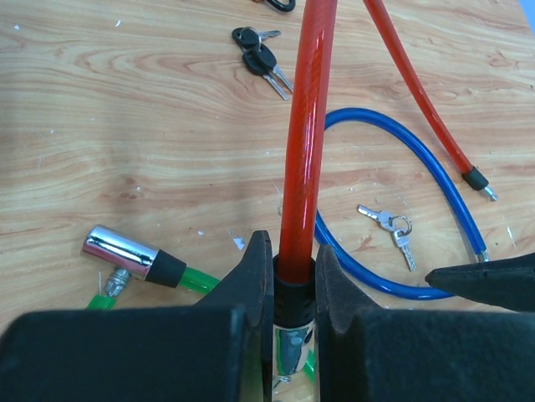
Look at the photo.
Width-wise, the metal ferrule near column 107, row 244 comes in at 17 mm.
The span of the metal ferrule near column 107, row 244 along its longest direction is 39 mm.
